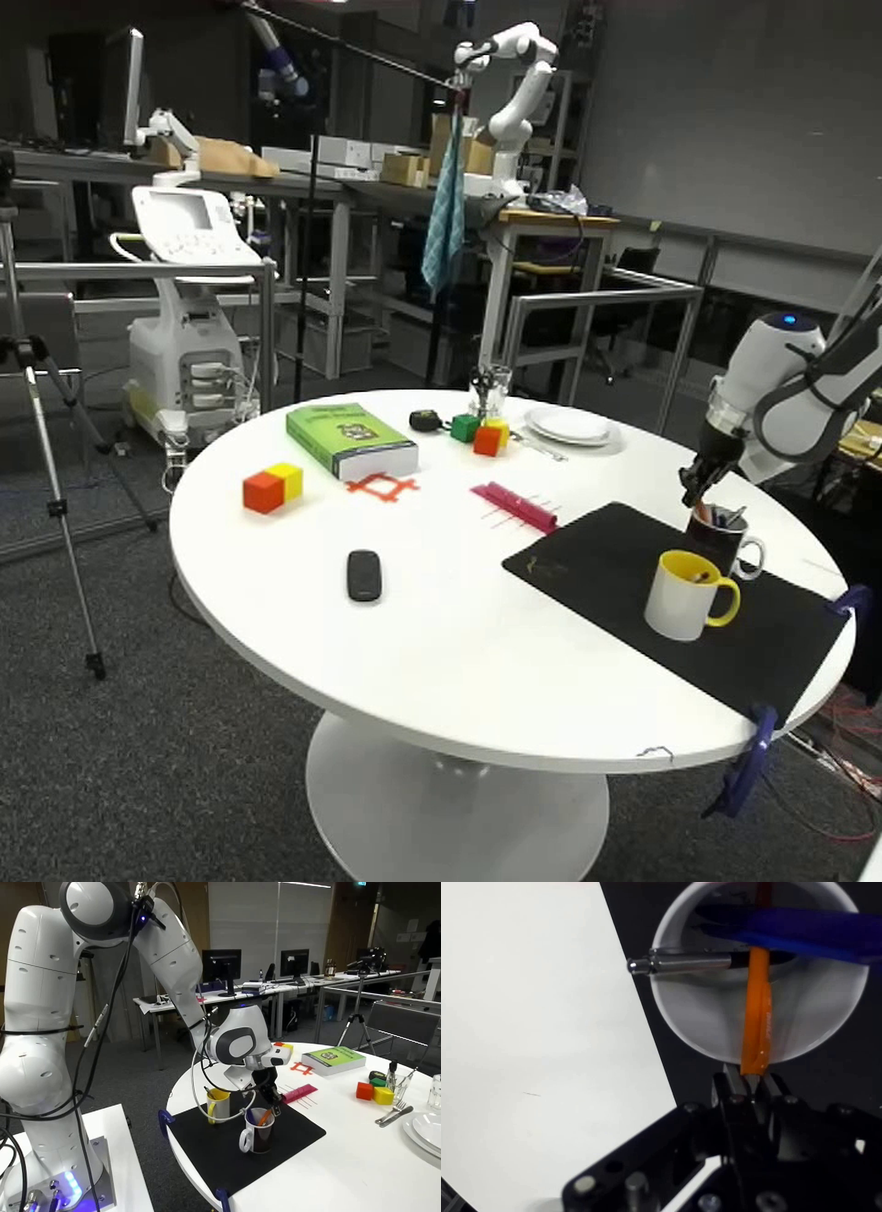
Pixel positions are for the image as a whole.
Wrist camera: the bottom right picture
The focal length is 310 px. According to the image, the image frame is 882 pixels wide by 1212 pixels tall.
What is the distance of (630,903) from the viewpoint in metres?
0.222

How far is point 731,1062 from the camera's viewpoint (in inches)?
6.15

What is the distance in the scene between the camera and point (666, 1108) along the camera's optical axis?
333mm

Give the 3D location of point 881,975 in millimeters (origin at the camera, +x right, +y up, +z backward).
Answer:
(153, 50, -209)

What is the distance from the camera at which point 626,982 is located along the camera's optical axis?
25.8cm

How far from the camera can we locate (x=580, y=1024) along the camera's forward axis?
0.294m

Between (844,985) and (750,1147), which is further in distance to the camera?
(844,985)

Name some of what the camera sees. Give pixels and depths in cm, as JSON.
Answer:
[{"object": "orange pen", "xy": [755, 1020], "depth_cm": 15.0}]

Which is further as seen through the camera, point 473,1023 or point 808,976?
point 473,1023

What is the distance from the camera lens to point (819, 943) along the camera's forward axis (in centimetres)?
11.2

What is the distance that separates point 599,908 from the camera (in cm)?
23.0

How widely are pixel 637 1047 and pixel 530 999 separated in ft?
0.342

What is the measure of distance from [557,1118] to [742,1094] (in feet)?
1.001

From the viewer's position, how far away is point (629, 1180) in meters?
0.088

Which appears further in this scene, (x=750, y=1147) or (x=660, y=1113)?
(x=660, y=1113)

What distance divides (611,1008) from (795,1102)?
7.53 inches

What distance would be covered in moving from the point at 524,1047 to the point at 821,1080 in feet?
0.935

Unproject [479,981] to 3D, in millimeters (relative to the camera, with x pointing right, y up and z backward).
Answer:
(-160, 58, -291)
